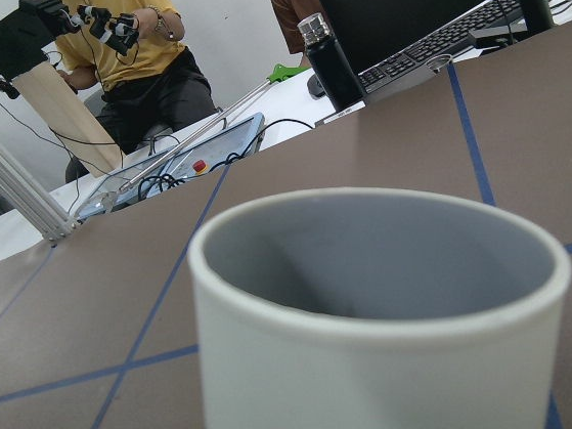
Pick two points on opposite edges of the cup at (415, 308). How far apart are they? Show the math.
Real span: about 7.3 cm
Edges: (195, 308), (561, 308)
Apparent span = 561 - 195 = 366 px
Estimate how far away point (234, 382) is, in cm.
8.8
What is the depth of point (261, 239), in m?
0.131
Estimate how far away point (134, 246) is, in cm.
75.3
